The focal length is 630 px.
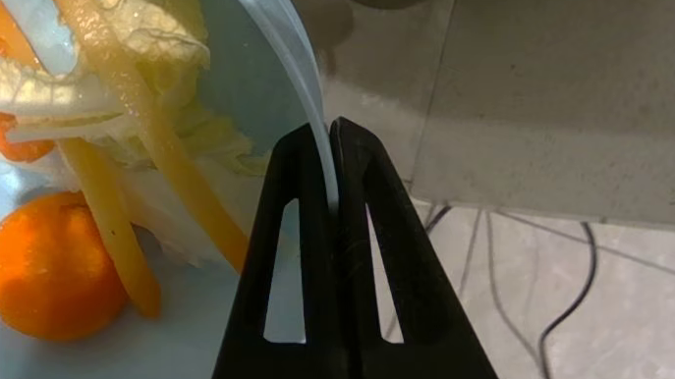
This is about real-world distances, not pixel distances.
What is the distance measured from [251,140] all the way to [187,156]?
0.02m

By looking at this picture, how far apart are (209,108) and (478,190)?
53.5 centimetres

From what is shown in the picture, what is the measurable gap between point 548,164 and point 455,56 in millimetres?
213

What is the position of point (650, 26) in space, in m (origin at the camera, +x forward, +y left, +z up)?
(0.527, -0.251, 0.132)

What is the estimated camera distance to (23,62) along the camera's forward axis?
5.30 inches

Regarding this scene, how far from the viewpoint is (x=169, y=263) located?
0.16m

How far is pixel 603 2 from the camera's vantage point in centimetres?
57.5

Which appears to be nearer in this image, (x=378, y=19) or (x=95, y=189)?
(x=95, y=189)

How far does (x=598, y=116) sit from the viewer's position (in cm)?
54.8

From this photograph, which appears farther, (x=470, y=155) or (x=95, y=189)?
(x=470, y=155)

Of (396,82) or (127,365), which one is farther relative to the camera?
(396,82)

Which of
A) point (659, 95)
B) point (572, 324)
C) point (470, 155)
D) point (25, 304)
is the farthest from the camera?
point (572, 324)

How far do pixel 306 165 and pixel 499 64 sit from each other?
59.8 centimetres

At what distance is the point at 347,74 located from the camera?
0.66 m

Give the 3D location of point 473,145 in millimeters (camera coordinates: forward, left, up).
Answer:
(674, -139, 46)

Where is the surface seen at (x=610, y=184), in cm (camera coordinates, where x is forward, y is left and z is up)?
(52.3, -21.5, 0.5)

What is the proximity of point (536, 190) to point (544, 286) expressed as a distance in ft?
0.95

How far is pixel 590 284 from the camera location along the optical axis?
878 millimetres

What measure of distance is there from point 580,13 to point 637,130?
0.14m

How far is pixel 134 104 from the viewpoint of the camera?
0.433 feet

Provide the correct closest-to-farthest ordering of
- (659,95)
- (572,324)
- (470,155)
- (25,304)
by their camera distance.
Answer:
1. (25,304)
2. (659,95)
3. (470,155)
4. (572,324)

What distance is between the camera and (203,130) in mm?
143

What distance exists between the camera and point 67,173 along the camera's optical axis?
153mm
